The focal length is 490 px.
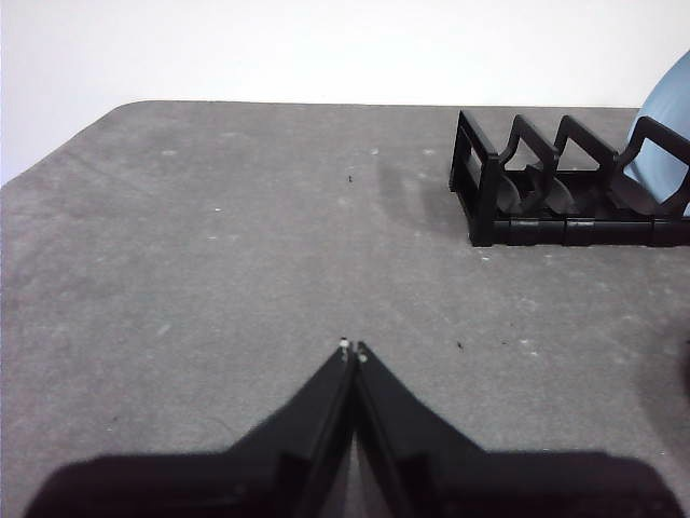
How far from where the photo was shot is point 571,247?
403 mm

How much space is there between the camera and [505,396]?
27.1 cm

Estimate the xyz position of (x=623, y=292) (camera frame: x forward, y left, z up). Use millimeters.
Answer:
(352, -193, -24)

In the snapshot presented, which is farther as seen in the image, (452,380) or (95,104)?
(95,104)

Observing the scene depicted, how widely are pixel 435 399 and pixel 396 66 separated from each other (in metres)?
0.580

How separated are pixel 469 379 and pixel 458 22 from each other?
0.579 metres

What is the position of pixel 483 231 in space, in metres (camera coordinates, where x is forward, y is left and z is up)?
(0.399, -0.106, 0.023)

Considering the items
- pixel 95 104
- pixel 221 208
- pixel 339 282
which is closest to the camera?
pixel 339 282

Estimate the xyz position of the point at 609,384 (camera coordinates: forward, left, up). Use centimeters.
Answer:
(27.9, -14.5, -7.1)

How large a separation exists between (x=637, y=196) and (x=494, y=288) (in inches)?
7.36

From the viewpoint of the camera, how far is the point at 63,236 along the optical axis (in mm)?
405

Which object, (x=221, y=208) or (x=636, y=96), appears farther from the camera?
(x=636, y=96)

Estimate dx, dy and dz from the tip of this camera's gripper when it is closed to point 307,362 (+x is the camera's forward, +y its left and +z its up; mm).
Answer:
(157, 27, -34)

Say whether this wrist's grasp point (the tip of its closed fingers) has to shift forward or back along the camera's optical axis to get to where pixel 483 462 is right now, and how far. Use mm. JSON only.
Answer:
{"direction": "back", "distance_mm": 77}

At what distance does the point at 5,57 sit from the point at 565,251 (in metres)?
0.790

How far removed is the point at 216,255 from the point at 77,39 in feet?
1.709

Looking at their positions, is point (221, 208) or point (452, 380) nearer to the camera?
point (452, 380)

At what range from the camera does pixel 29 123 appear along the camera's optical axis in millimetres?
751

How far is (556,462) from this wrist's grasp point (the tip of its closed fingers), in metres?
0.080

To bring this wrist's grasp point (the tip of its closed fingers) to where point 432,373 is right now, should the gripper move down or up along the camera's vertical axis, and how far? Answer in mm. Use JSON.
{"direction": "down", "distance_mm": 39}

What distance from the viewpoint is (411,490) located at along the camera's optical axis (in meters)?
0.065

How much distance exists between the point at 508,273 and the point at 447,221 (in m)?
0.086

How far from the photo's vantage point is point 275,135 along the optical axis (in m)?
0.622

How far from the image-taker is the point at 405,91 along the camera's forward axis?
2.429 feet

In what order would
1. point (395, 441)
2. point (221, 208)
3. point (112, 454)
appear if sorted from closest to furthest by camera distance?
1. point (395, 441)
2. point (112, 454)
3. point (221, 208)

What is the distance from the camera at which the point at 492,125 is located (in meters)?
0.667

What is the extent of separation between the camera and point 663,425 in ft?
0.841
